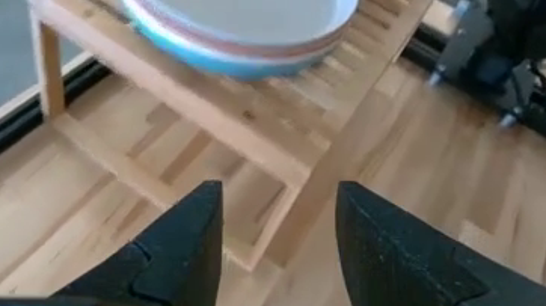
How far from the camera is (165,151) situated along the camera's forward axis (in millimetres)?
495

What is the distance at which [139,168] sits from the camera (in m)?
0.468

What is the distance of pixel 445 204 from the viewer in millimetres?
554

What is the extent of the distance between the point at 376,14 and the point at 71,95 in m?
0.314

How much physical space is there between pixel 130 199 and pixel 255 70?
201mm

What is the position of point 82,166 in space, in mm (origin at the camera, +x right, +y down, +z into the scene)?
(-183, 13, 458)

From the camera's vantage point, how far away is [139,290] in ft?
0.197

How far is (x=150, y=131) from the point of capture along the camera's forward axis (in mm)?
503

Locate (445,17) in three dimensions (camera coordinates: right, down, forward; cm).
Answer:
(26.7, -21.2, 76.2)

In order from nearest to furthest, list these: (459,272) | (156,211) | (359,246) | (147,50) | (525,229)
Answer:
(459,272) → (359,246) → (147,50) → (156,211) → (525,229)

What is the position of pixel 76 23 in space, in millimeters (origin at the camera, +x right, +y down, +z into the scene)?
(-144, -95, 342)

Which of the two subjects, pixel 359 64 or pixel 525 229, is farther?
pixel 525 229

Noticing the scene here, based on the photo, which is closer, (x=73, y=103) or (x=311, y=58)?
(x=311, y=58)

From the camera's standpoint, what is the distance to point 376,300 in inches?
3.40

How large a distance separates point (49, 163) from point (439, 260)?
44.5 centimetres

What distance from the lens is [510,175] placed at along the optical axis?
612 mm

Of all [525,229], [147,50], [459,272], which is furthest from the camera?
[525,229]

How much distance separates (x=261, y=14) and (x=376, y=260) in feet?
1.011

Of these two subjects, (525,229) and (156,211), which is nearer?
(156,211)

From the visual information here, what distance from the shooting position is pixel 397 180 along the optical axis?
21.91 inches

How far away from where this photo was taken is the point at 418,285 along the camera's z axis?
72 mm

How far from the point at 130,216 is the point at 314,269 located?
0.577ft

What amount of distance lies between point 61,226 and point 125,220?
0.182 feet
